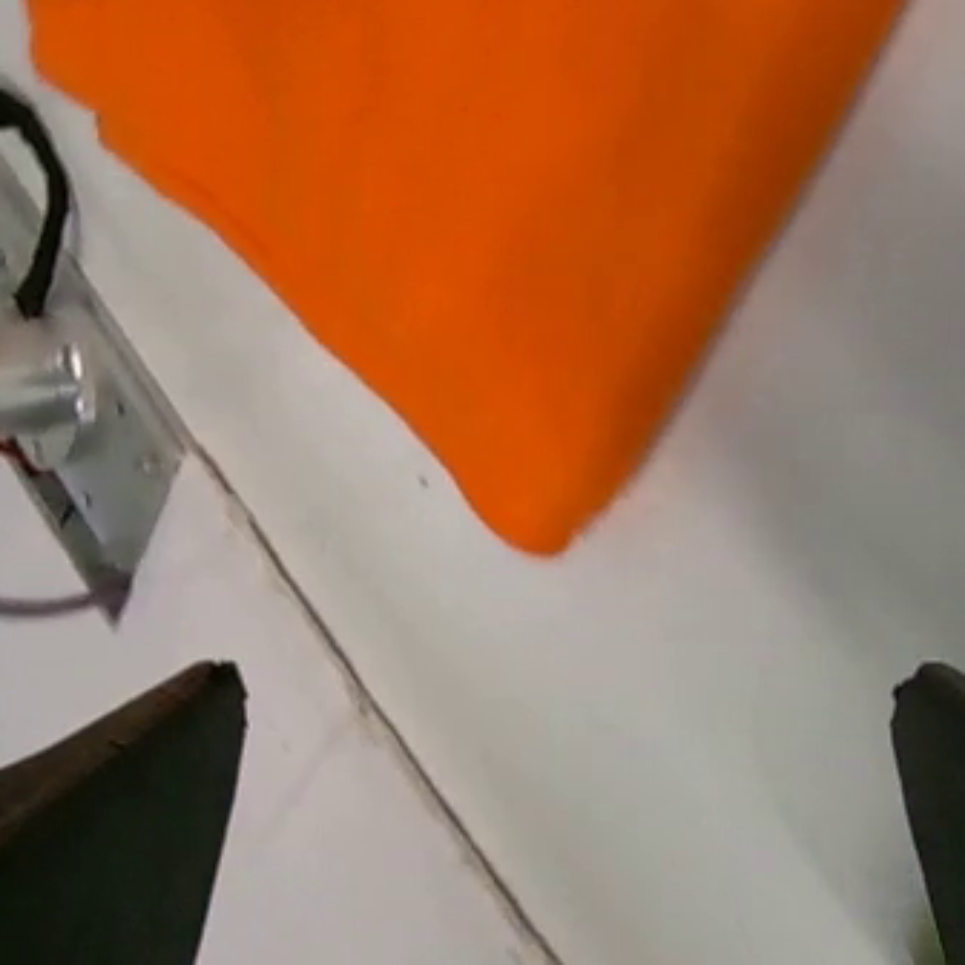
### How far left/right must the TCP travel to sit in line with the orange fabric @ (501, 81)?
Looks like 1.7 centimeters to the left.

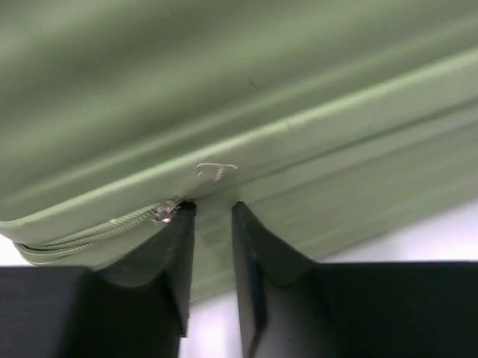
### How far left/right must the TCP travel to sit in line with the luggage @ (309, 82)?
Looks like 3.7 centimeters to the right.

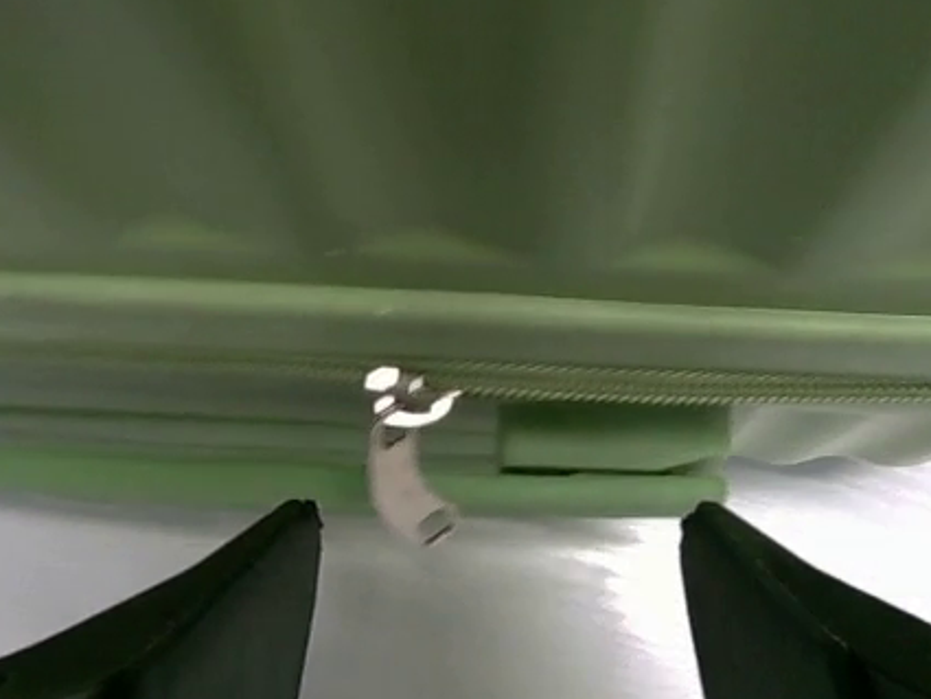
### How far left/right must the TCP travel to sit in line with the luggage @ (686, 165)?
Looks like 2.2 centimeters to the right.

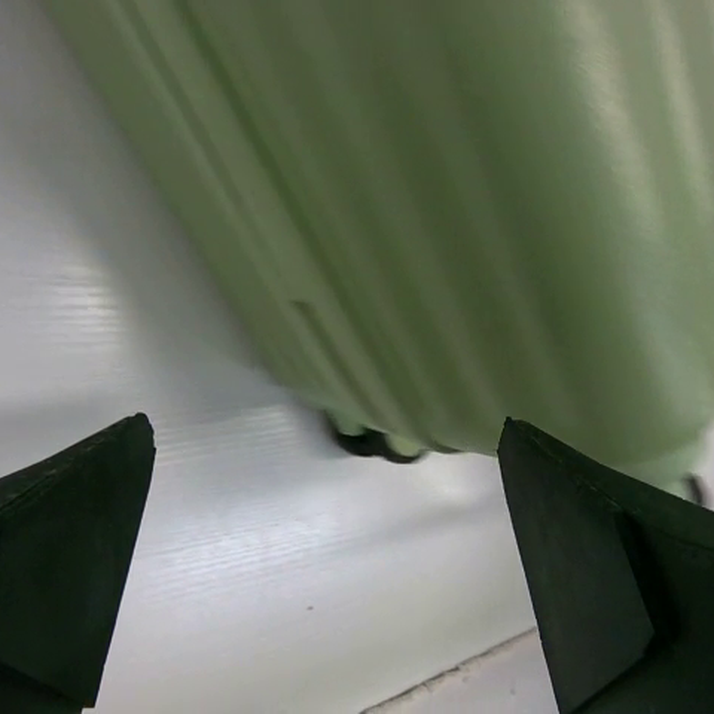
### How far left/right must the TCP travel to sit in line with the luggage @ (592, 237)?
Looks like 6.5 centimeters to the right.

